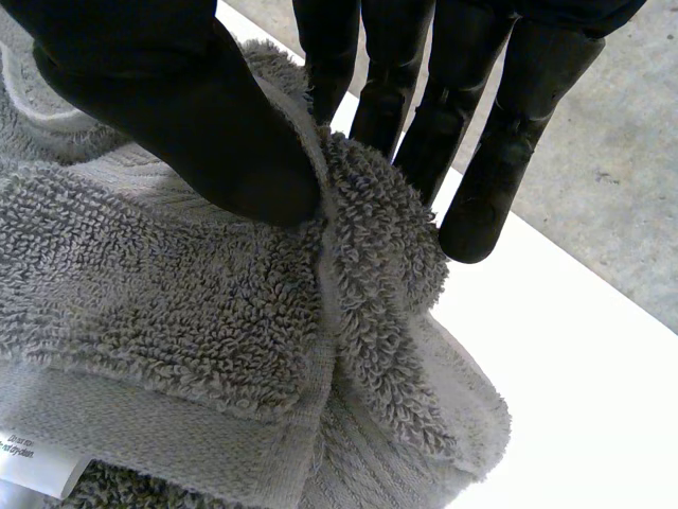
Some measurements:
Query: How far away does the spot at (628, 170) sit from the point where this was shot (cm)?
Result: about 52.7 cm
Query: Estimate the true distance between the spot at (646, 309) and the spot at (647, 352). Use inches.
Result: about 3.5 in
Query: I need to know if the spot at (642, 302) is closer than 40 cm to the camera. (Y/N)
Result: N
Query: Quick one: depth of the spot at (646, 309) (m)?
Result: about 0.567 m
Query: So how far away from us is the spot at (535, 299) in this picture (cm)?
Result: about 48.8 cm
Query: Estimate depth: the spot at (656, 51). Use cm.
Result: about 48.0 cm
